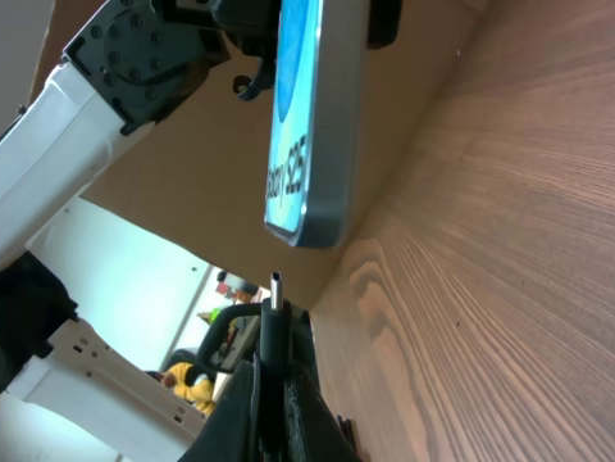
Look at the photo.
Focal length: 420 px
Find the depth of the point at 63,313. (Unit: centimeters)
Answer:
33.3cm
What's the z-distance of the point at 100,200 from the camera? (Unit: centimeters)
Answer:
83.2cm
How far does the point at 596,158 lie from the point of view of this shot? (Unit: centimeters)
Answer:
36.7cm
Find the depth of the point at 336,202. (Unit: centimeters)
Answer:
6.0cm
Tell which is farther away: the point at 194,379 or the point at 367,315.
Answer:
The point at 194,379
Give me the range from the camera to the point at 36,443. (Unit: centimeters)
Answer:
241.7cm
how far is the point at 36,443 from the point at 336,202 in real life
(Unit: centimeters)
Answer:
317.9cm
I need the actual distance from the point at 596,158 to the point at 367,315, not the on-screen one. (Unit: centimeters)
Answer:
37.5cm
